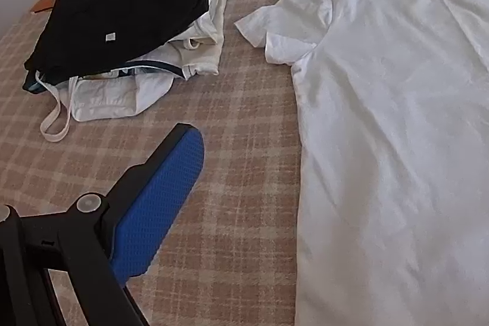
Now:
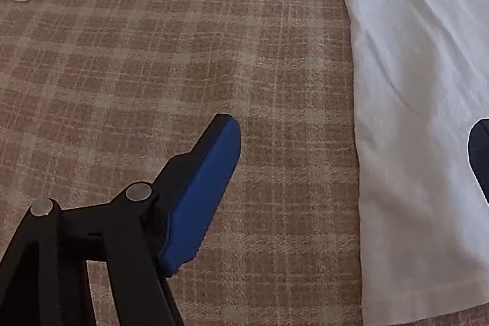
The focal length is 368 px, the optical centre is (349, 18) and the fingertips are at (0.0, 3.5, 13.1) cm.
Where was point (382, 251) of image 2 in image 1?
out of view
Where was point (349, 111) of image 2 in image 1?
[295, 228]
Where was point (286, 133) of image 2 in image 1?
[244, 246]
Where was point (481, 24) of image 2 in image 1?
[432, 127]
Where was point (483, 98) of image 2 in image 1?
[423, 205]
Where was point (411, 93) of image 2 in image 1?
[348, 209]
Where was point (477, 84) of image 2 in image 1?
[417, 193]
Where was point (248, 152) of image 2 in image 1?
[215, 261]
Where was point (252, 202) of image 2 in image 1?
[217, 297]
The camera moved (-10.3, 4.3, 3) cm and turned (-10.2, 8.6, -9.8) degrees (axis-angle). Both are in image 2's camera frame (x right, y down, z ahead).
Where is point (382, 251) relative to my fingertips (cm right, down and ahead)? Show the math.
Match in image 1: out of view, so can't triangulate
Estimated depth ≈ 16.5 cm
Right of the camera ≈ 1.7 cm
Down from the camera ≈ 12.3 cm
From the fingertips = (right, down, depth) - fingertips = (1.7, 12.3, 16.5) - (0.0, 3.5, 13.1) = (1.7, 8.8, 3.4) cm
Between the fingers? no
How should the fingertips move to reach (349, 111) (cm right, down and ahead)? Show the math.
Match in image 1: (295, 228)
Lens distortion: too large to triangulate
Estimated depth ≈ 22.9 cm
Right of the camera ≈ 0.0 cm
Down from the camera ≈ 6.0 cm
From the fingertips = (right, down, depth) - fingertips = (0.0, 6.0, 22.9) - (0.0, 3.5, 13.1) = (0.0, 2.5, 9.8) cm
Between the fingers? no
